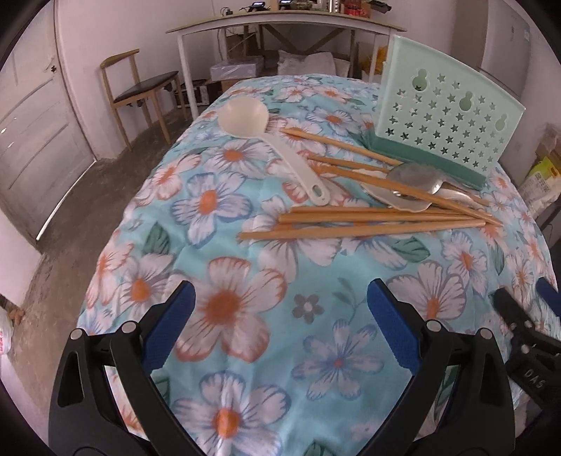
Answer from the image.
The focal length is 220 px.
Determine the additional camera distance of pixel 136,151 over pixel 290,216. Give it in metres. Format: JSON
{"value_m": 1.007}
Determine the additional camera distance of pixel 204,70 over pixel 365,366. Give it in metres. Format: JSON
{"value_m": 1.641}
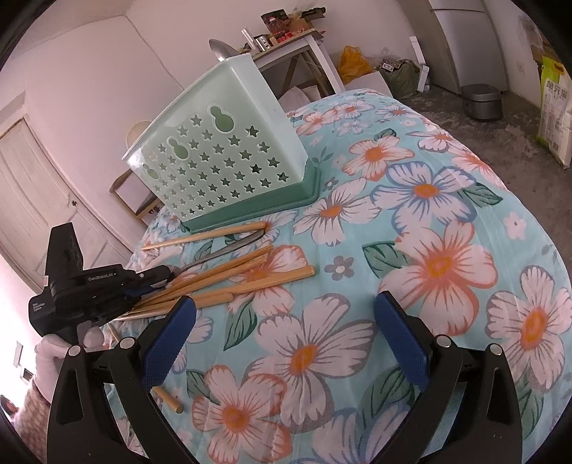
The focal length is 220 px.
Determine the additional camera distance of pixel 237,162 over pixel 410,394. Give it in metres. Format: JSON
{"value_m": 0.121}
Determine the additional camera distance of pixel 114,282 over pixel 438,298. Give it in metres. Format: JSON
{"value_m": 0.085}
